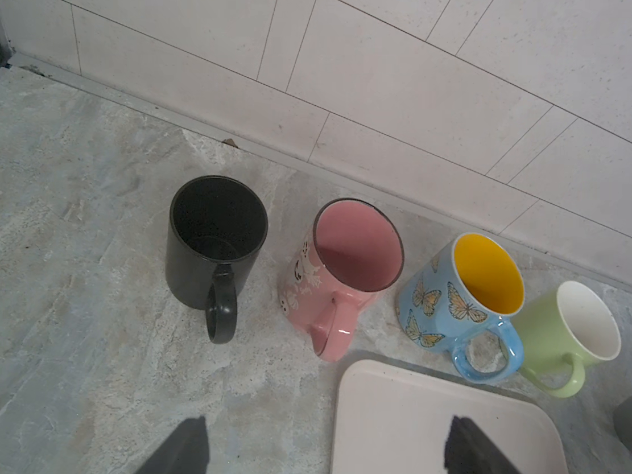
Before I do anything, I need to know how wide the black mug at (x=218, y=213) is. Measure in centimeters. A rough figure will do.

roughly 7 cm

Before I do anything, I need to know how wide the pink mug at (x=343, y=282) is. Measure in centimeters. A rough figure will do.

roughly 7 cm

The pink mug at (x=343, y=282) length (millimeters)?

close to 133 mm

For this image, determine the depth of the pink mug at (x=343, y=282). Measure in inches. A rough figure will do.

Roughly 12 in from the viewpoint.

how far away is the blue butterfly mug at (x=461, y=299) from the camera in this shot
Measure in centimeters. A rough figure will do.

About 36 cm from the camera.

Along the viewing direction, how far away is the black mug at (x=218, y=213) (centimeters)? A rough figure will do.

Estimated at 36 cm.

